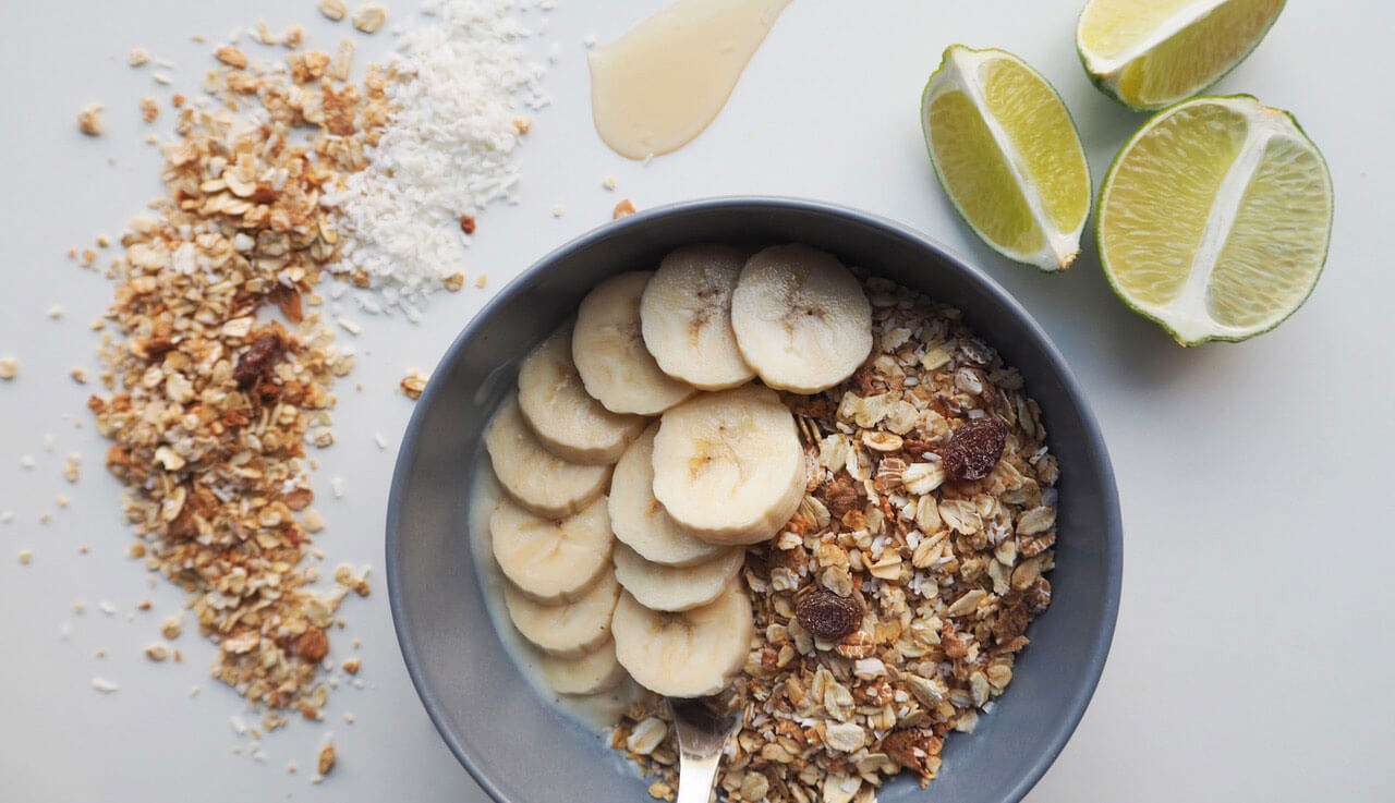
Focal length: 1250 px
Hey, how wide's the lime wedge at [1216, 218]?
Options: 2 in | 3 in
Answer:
2 in
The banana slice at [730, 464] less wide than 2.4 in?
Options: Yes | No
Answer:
Yes
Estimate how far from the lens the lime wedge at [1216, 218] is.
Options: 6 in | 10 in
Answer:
10 in
